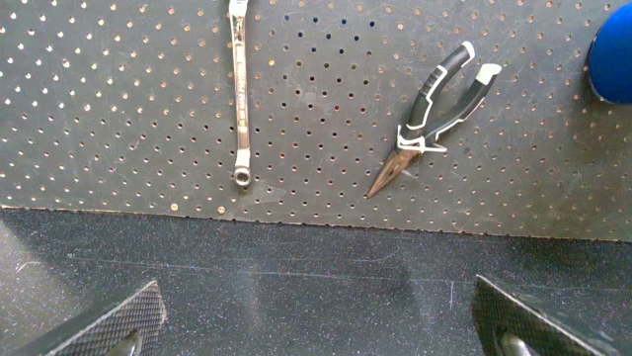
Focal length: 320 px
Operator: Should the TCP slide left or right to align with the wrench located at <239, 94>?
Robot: Left.
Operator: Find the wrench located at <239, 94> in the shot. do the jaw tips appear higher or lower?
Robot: Lower.
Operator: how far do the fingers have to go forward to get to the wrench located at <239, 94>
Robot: About 9.0 inches.
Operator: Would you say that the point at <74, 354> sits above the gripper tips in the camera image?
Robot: No.
